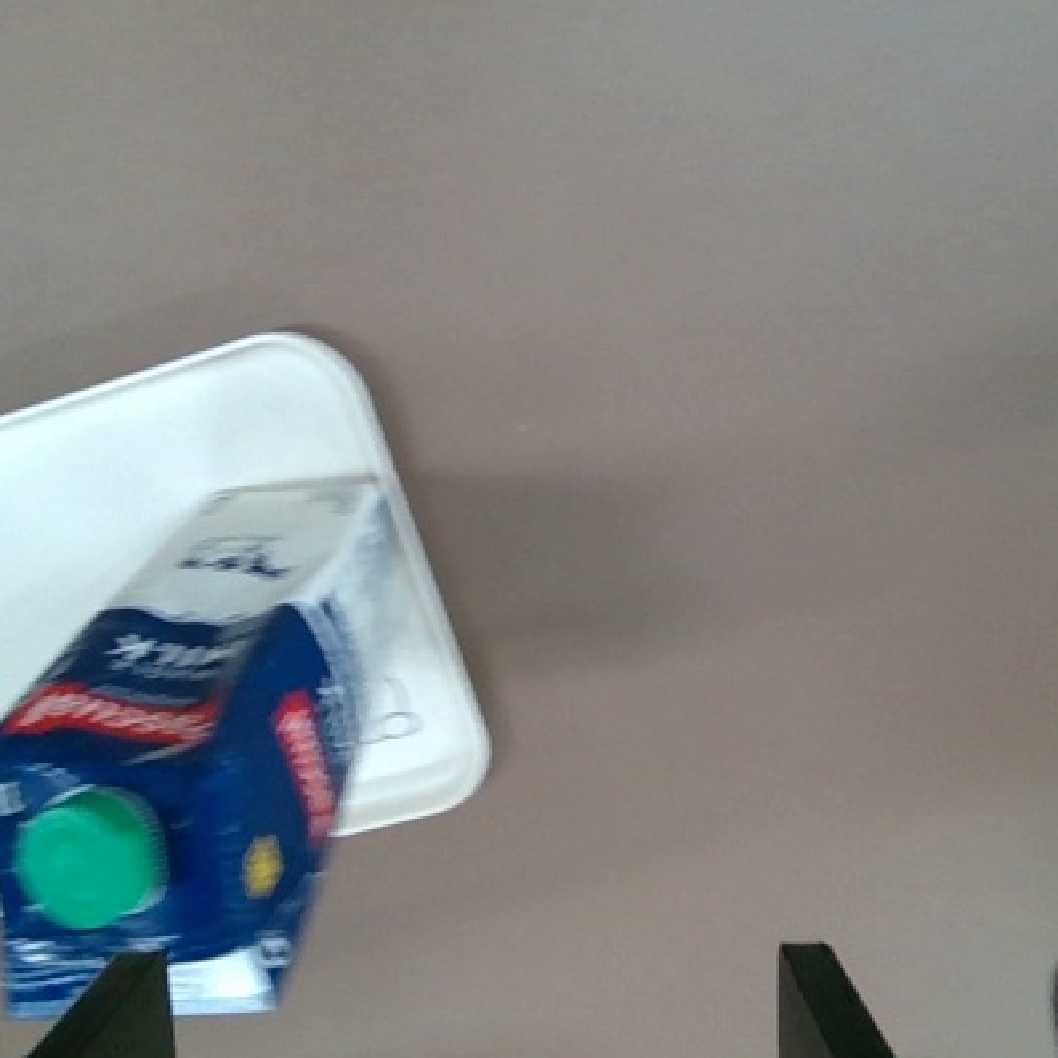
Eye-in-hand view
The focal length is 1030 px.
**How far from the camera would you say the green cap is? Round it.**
0.24 meters

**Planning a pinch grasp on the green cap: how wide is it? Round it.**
0.04 meters

